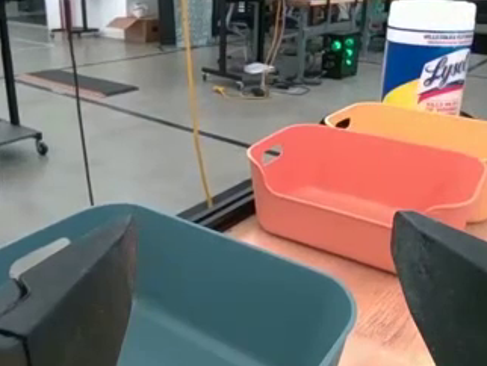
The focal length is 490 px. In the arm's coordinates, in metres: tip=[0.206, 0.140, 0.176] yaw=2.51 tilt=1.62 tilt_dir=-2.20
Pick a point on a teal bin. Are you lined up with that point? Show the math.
Teal bin: pixel (239, 325)
Spot straight below the gripper: below the picture
Gap right in the picture ≈ 0.006 m
Gap up in the picture ≈ 0.173 m
Picture right, in the arm's axes = (cos(yaw), sin(yaw)) = (cos(2.51), sin(2.51)) = (-0.807, 0.590)
Picture up, in the arm's axes = (-sin(yaw), cos(yaw)) = (-0.590, -0.807)
Move = gap right * picture right + gap up * picture up = 0.006 * (-0.807, 0.590) + 0.173 * (-0.590, -0.807) = (-0.107, -0.136) m
Goal = tip + move = (0.206, 0.140) + (-0.107, -0.136) = (0.099, 0.004) m
Distance to move = sqrt((-0.107)^2 + (-0.136)^2) = 0.173 m
Lined up (within 0.02 m)? 0.173 >= 0.02, so no
